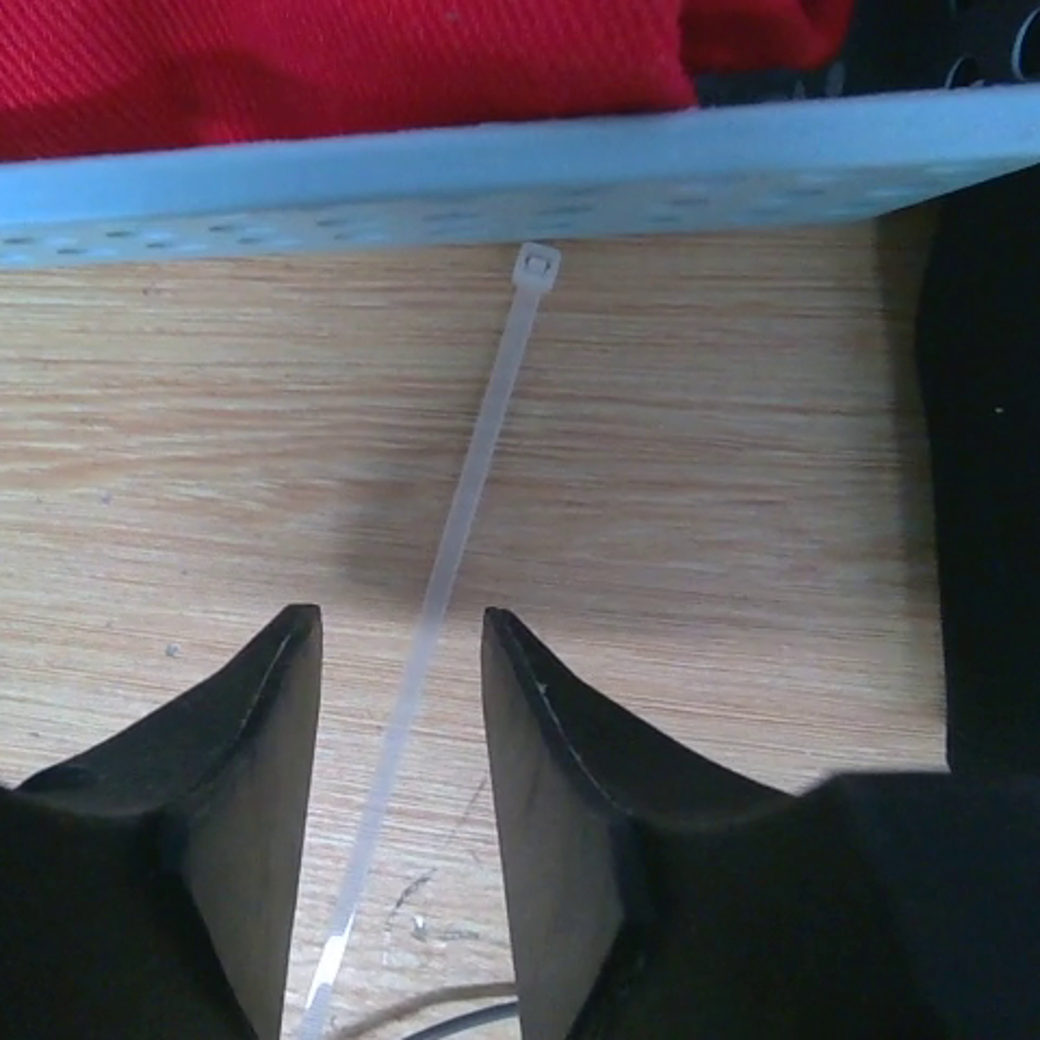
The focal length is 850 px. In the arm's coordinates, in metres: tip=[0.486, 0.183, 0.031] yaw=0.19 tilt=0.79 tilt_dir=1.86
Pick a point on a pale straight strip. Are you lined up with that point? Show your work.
Pale straight strip: pixel (538, 261)
Spot straight below the gripper: (404, 611)
Offset right in the picture ≈ 0.025 m
Offset up in the picture ≈ 0.065 m
Picture right, in the arm's axes = (cos(yaw), sin(yaw)) = (cos(0.19), sin(0.19)) = (0.982, 0.189)
Picture up, in the arm's axes = (-sin(yaw), cos(yaw)) = (-0.189, 0.982)
Move = offset right × picture right + offset up × picture up = 0.025 × (0.982, 0.189) + 0.065 × (-0.189, 0.982) = (0.012, 0.069) m
New position = tip + move = (0.486, 0.183) + (0.012, 0.069) = (0.498, 0.252) m
Distance to move = √(0.012² + 0.069²) = 0.070 m
Lined up (within 0.02 m)? 0.070 ≥ 0.02, so no
